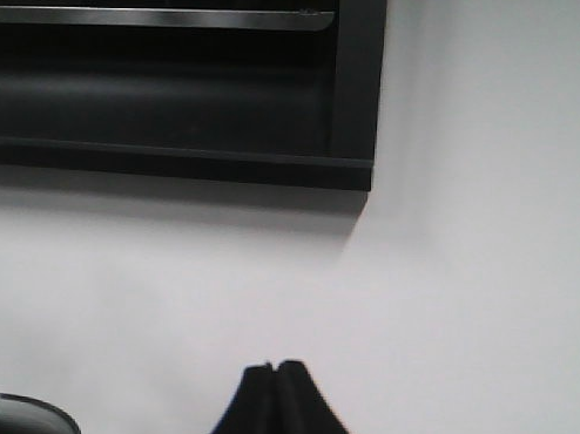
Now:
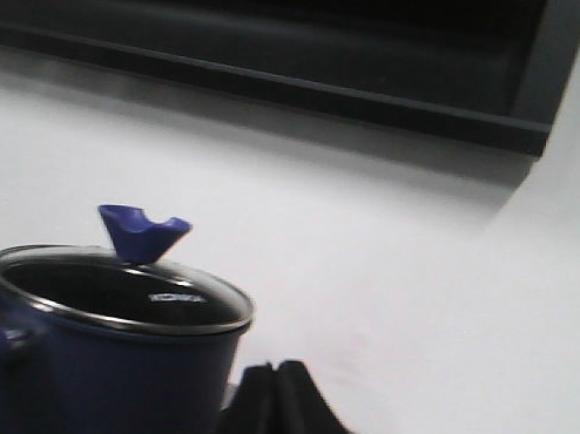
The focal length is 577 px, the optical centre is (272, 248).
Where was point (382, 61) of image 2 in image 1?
[193, 111]
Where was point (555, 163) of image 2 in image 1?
[388, 188]
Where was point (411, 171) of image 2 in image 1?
[251, 217]
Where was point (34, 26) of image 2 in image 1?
out of view
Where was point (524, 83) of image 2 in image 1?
[336, 122]
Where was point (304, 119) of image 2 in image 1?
[128, 178]
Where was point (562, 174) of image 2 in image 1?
[397, 197]
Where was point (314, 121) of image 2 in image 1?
[139, 179]
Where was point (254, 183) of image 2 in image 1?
[89, 255]
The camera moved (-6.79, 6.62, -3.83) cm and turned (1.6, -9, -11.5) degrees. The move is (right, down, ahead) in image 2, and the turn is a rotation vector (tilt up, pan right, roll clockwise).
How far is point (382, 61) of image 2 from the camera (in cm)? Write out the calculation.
Match in image 1: (193, 111)
Lens distortion: small
Corrected for the turn = (193, 111) rotated by (-1.6, 9, 11.5) degrees = (311, 125)
Disparity in x = 311 − 382 = -71 px
Pixels from centre = 311 − 272 = 39 px
Depth = (focal length × move right − pixels from centre × move ahead) / disparity = (577 × (-6.79) − 39 × (-3.83)) / (-71) = (-3917.83 − (-149.37)) / (-71) = -3768.46 / (-71) = 53.1 cm
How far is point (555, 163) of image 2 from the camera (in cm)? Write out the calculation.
Match in image 1: (388, 188)
Lens distortion: small
Corrected for the turn = (388, 188) rotated by (-1.6, 9, 11.5) degrees = (494, 236)
Disparity in y = 236 − 163 = 73 px
Pixels from centre = 236 − 248 = -12 px
Depth = (focal length × move down − pixels from centre × move ahead) / disparity = (577 × 6.62 − (-12) × (-3.83)) / 73 = (3819.74 − 45.96) / 73 = 3773.78 / 73 = 51.7 cm
